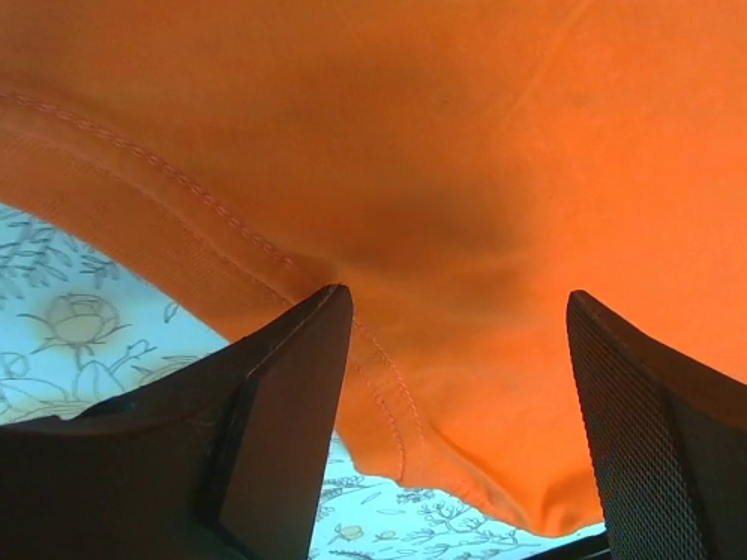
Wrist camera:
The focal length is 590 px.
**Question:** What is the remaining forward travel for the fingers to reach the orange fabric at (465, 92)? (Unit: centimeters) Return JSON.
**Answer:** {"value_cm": 2.6}

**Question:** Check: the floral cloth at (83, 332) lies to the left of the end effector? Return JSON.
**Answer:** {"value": true}

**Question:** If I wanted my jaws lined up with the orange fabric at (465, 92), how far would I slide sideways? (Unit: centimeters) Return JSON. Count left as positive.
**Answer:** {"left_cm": -0.3}

